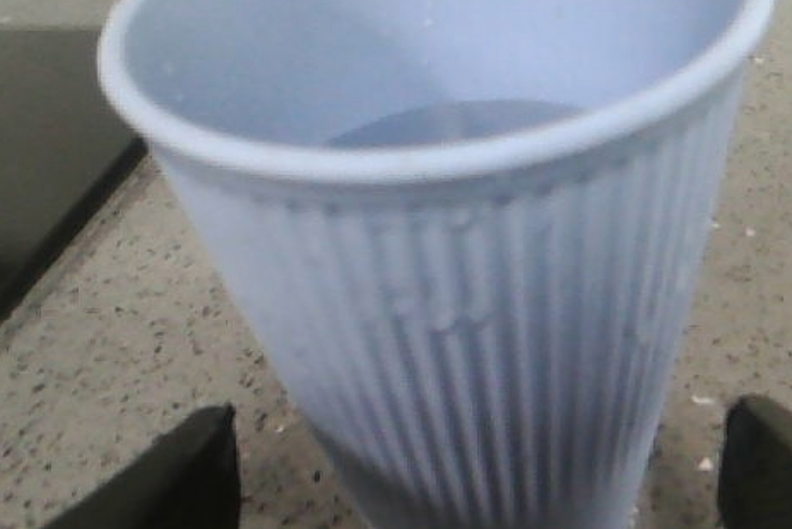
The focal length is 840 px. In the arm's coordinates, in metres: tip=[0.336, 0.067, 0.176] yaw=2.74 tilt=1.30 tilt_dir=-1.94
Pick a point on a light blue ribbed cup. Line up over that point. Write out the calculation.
Light blue ribbed cup: pixel (457, 273)
Going straight down, the gripper lands at: (493, 461)
Offset right in the picture ≈ 0.001 m
Offset up in the picture ≈ -0.008 m (measured parallel to the ground, though from here the point appears above the landing spot)
Picture right, in the arm's axes = (cos(yaw), sin(yaw)) = (cos(2.74), sin(2.74)) = (-0.920, 0.391)
Picture up, in the arm's axes = (-sin(yaw), cos(yaw)) = (-0.391, -0.920)
Move = offset right × picture right + offset up × picture up = 0.001 × (-0.920, 0.391) + (-0.008) × (-0.391, -0.920) = (0.002, 0.008) m
Target = tip + move = (0.336, 0.067) + (0.002, 0.008) = (0.338, 0.075) m
Distance to move = √(0.002² + 0.008²) = 0.008 m
Lined up before moving (within 0.02 m)? 0.008 < 0.02, so yes
